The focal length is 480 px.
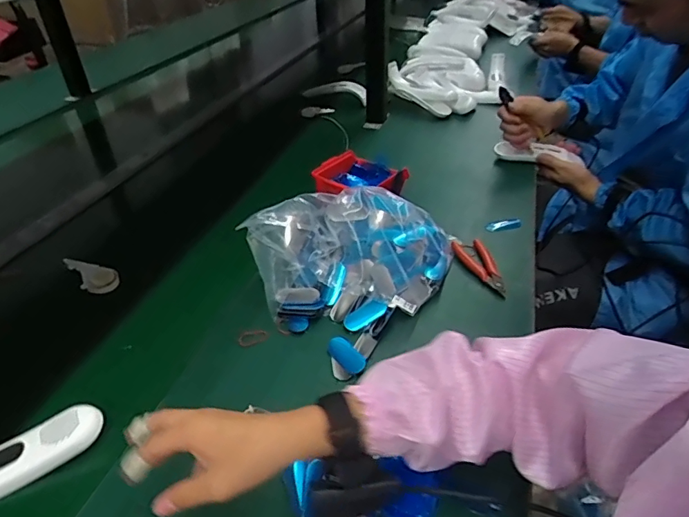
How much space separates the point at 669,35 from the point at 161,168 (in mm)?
1465

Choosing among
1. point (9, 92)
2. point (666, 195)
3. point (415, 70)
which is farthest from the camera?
point (9, 92)

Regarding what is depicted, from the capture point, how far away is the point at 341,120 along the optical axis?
1157mm

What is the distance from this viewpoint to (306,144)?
59.84 inches

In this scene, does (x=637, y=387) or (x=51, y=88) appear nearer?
(x=637, y=387)

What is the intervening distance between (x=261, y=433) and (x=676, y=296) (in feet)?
2.550

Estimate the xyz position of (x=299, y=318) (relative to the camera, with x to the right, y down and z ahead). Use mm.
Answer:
(-58, 77, 618)

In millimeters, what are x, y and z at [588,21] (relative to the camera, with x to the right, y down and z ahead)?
(760, -739, 1486)

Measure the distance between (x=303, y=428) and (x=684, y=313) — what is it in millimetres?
780

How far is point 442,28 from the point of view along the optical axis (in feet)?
5.468

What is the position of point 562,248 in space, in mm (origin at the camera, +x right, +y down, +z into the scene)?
(460, -21, 1004)

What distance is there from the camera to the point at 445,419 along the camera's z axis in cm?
37.1

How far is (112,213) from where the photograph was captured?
5.480 ft

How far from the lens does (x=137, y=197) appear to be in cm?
169.0

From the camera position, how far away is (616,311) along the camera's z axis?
87.0cm

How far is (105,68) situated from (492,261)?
178.6 centimetres

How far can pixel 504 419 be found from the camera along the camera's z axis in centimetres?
38.1

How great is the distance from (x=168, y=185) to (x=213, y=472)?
1526mm

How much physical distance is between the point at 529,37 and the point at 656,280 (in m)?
0.894

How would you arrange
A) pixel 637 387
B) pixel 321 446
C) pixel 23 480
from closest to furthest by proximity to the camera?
pixel 637 387
pixel 321 446
pixel 23 480

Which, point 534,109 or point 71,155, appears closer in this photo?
point 534,109

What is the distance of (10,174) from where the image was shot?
2.268 metres

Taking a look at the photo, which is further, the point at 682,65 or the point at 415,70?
the point at 415,70
